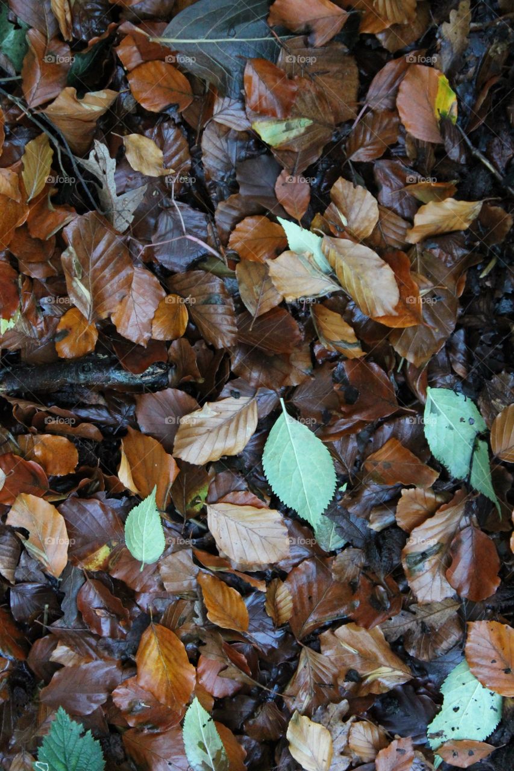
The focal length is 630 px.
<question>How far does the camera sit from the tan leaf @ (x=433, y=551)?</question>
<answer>approximately 46.1 cm</answer>
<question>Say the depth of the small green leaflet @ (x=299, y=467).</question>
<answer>approximately 44.1 cm</answer>
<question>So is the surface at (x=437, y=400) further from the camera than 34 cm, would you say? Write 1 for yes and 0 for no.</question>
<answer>1</answer>
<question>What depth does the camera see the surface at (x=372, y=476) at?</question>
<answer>approximately 45.9 cm</answer>
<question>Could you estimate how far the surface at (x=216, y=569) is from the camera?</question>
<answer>approximately 46.1 cm</answer>
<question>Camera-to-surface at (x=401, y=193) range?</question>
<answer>approximately 44.6 cm</answer>
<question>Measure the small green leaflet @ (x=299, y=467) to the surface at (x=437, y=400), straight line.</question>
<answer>approximately 11.1 cm</answer>
